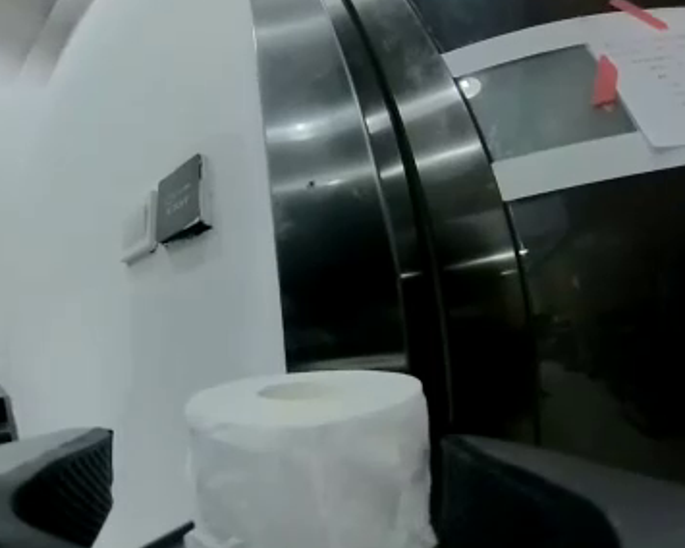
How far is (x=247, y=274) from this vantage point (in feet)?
0.844

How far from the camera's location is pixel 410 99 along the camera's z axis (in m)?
0.397

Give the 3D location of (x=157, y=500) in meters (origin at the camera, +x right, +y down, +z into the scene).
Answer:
(-0.223, 0.297, 0.262)

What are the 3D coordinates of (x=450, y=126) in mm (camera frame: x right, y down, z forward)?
(148, -192, 371)

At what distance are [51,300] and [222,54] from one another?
0.649m

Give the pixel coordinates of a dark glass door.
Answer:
(575, 265)

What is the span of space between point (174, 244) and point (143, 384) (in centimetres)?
18.9

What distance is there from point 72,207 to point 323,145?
646mm

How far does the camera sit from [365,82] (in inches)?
16.38

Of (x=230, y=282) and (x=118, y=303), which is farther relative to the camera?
(x=118, y=303)

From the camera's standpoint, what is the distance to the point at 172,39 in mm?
412

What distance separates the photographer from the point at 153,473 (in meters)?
0.270

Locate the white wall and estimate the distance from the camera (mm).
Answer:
(41, 190), 613 mm

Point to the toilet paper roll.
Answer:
[309, 516]

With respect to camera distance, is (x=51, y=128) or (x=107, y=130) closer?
(x=107, y=130)

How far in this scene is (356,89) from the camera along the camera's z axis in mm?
186

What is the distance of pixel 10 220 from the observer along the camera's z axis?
802mm

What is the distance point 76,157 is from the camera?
50.5 centimetres

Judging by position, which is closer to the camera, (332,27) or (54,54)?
(332,27)

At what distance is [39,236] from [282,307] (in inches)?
36.23
